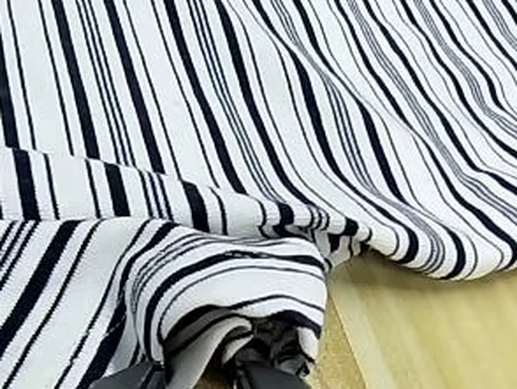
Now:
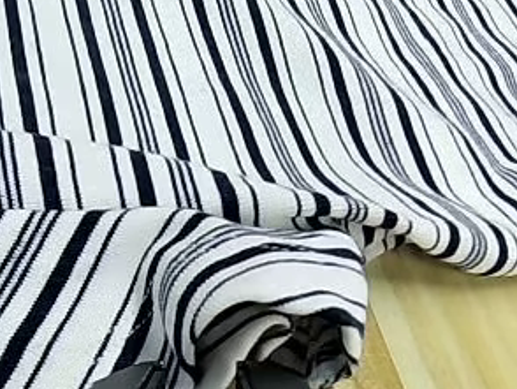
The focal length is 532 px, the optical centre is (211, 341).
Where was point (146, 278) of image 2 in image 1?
[120, 284]
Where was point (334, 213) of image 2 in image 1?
[298, 222]
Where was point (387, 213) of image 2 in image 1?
[348, 222]
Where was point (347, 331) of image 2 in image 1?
[302, 332]
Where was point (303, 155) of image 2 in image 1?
[274, 167]
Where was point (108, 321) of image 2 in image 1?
[83, 324]
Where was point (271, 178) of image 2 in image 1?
[242, 189]
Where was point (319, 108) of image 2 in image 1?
[290, 121]
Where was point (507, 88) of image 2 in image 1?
[473, 100]
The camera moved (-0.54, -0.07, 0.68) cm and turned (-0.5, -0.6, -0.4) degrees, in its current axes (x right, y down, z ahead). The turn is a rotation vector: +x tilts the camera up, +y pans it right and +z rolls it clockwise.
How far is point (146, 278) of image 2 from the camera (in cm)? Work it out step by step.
In image 1: (120, 284)
Lens distortion: small
Corrected for the turn = (120, 284) rotated by (0.5, 0.6, 0.4) degrees = (126, 279)
Disparity in x = 126 − 146 = -20 px
Pixels from centre = 126 − 211 = -85 px
Depth = (focal length × move right − pixels from centre × move ahead) ÷ disparity = (532 × (-0.54) − (-85) × 0.68) ÷ (-20) = (-287.28 − (-57.8)) ÷ (-20) = -229.48 ÷ (-20) = 11.5 cm
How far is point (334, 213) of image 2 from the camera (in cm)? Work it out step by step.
In image 1: (298, 222)
Lens distortion: small
Corrected for the turn = (298, 222) rotated by (0.5, 0.6, 0.4) degrees = (305, 218)
Disparity in x = 305 − 334 = -29 px
Pixels from centre = 305 − 211 = 94 px
Depth = (focal length × move right − pixels from centre × move ahead) ÷ disparity = (532 × (-0.54) − 94 × 0.68) ÷ (-29) = (-287.28 − 63.92) ÷ (-29) = -351.2 ÷ (-29) = 12.1 cm
